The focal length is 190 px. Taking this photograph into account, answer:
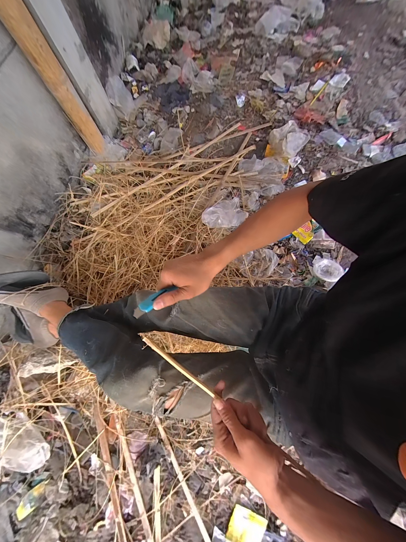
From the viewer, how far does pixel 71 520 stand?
602 millimetres

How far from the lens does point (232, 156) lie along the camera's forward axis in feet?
3.041

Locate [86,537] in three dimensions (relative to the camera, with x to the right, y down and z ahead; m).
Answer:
(-0.369, 0.847, 0.584)

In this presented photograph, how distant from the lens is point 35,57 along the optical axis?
68.0cm

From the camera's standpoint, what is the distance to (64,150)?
0.913 meters

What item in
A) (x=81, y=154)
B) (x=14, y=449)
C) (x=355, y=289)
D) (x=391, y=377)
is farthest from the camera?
(x=81, y=154)

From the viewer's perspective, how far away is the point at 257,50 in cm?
113.0

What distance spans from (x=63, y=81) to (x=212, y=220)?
0.815 m

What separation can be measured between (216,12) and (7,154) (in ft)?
5.075

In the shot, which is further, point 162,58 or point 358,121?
point 162,58

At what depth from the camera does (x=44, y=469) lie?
64.8cm

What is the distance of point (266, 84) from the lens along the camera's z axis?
106.8 centimetres

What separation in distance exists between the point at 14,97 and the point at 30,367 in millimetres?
974

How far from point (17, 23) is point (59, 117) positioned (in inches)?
10.86

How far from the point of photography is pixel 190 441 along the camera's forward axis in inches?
25.35

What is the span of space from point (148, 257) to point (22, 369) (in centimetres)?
57.7

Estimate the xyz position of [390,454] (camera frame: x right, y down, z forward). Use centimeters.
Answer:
(22.7, 22.3, 22.0)

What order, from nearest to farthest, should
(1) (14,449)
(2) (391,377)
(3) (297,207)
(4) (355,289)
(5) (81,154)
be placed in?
(2) (391,377), (4) (355,289), (3) (297,207), (1) (14,449), (5) (81,154)

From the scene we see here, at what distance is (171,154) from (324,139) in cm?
77.0

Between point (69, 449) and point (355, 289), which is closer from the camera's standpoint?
point (355, 289)

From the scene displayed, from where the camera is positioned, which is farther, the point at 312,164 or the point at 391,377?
the point at 312,164

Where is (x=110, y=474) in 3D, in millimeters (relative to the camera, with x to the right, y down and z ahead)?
(-308, 679, 614)

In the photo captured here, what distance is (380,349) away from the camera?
9.43 inches
